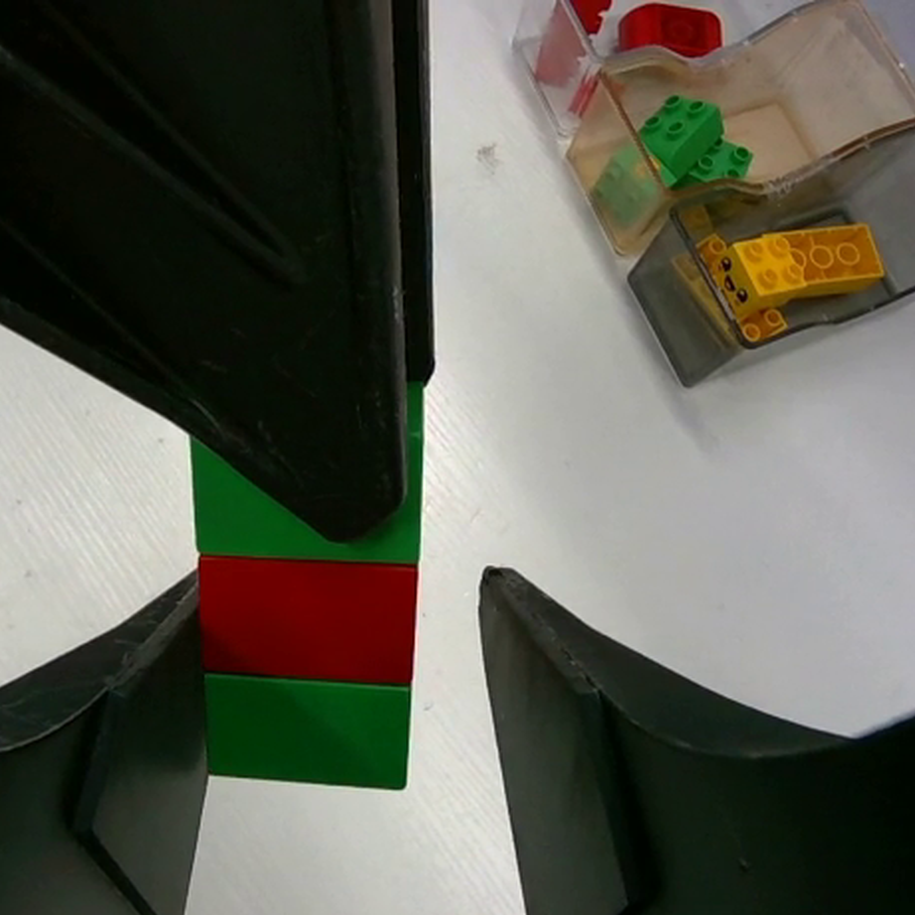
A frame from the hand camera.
Operator: Turn the picture a quarter turn counterclockwise: would the green lego at (687, 128) be below or above the green brick at (276, 729)?
Robot: Above.
Operator: Moving straight from the camera at a steady speed, which of the red lego at (276, 616) or the green lego at (687, 128) would be reached sooner?
Robot: The red lego.
Operator: Suppose the photo is turned upside down. Does the green brick at (276, 729) end up nearer the top than the green lego at (687, 128)?
Robot: Yes.
Operator: In Hebrew reading order, which of the green lego at (687, 128) or the green brick at (276, 729) would be read last?
Robot: The green brick.
Operator: Moving straight from the camera at a steady speed, which of the red lego at (276, 616) or the green lego at (687, 128) would be reached sooner?
Robot: The red lego.
Operator: Is it true that the red lego at (276, 616) is anywhere but the right half of the image?
Robot: Yes.
